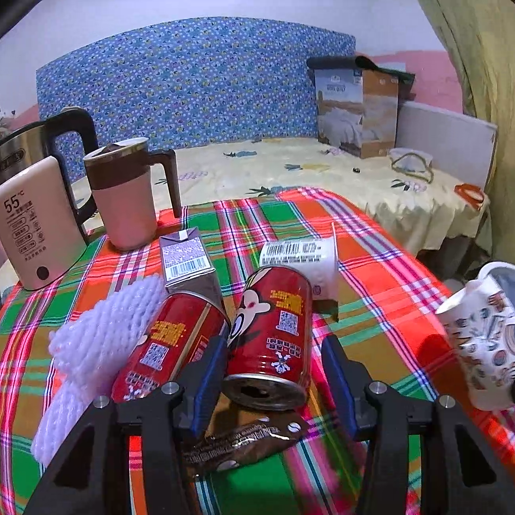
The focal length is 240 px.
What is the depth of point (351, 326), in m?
0.185
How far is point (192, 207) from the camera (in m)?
0.361
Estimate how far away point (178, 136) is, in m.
1.069
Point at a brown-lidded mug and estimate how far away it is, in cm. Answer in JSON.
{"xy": [119, 172], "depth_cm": 21.3}
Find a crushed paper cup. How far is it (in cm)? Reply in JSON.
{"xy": [310, 256], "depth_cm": 17.2}
